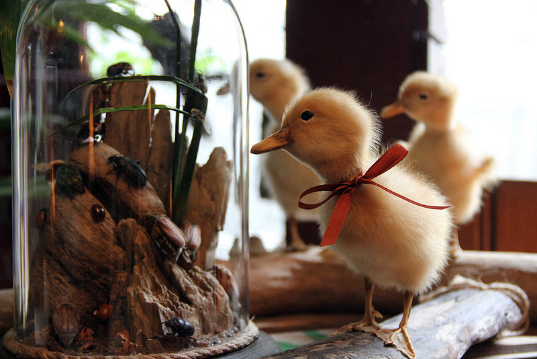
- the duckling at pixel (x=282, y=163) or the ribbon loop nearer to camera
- The ribbon loop
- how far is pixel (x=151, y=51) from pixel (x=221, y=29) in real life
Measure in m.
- 0.050 meters
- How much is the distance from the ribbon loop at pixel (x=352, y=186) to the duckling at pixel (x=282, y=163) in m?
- 0.220 meters
